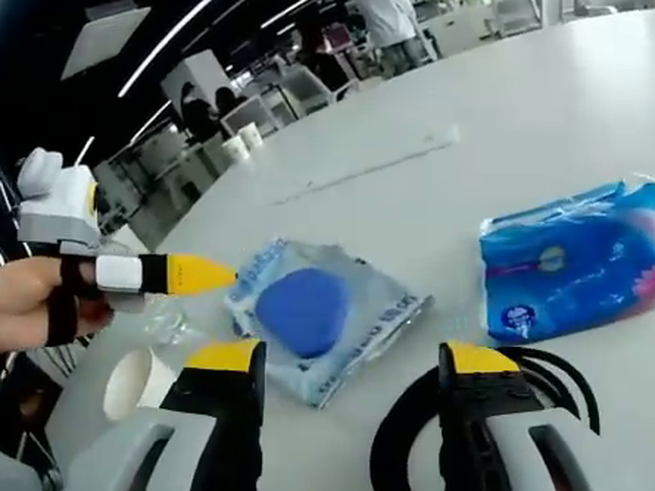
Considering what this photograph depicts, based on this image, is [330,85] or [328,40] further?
[328,40]

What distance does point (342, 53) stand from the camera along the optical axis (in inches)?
110.29

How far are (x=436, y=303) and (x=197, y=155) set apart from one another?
14.565 ft

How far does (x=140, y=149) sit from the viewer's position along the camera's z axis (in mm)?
4668

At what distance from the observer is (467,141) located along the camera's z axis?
0.339 meters

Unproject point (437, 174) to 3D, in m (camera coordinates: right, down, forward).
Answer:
(0.122, -0.078, 0.323)

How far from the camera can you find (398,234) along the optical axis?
0.926ft

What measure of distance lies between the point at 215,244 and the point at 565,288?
1.644 feet

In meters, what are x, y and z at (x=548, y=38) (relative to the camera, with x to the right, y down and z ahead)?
(0.545, -0.498, 0.492)

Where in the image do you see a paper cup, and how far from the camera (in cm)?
[134, 382], 20.0 cm

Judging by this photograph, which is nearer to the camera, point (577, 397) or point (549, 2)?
point (577, 397)

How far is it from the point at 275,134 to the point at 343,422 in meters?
1.032

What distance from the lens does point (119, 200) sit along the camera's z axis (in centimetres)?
462.4

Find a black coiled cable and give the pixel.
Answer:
(402,453)

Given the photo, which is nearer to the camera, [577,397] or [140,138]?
[577,397]

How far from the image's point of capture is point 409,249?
0.847ft

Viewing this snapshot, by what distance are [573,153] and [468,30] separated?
114.76 inches

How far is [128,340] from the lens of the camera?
0.423 m

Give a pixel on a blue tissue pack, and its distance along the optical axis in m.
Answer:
[579,260], 0.144 m

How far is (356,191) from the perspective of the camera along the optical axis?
0.390 meters
